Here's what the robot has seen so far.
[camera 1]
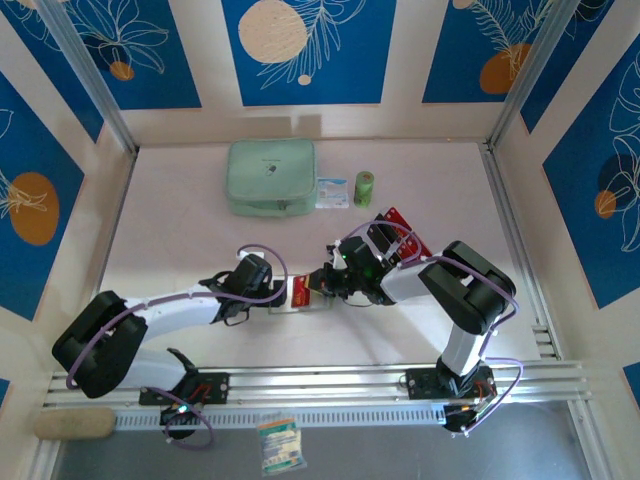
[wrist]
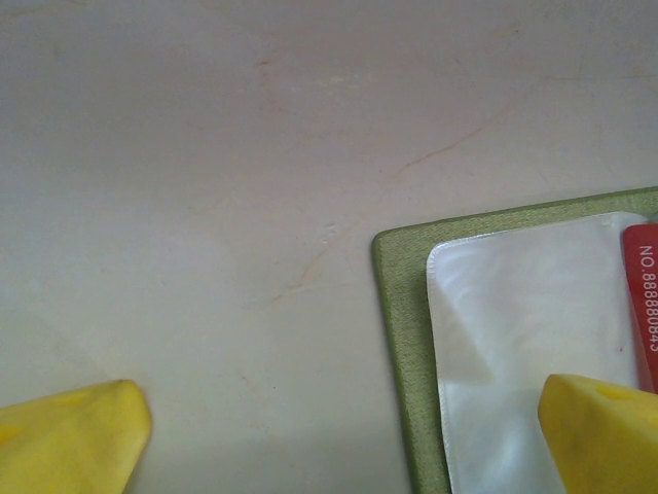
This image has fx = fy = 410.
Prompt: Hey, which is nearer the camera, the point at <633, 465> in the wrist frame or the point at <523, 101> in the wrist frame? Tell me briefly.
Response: Should be the point at <633, 465> in the wrist frame.

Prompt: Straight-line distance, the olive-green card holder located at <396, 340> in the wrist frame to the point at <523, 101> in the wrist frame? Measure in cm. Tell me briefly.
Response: It's about 7.5 cm.

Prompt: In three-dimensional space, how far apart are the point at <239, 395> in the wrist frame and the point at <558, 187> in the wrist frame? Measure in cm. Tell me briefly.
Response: Roughly 10.1 cm.

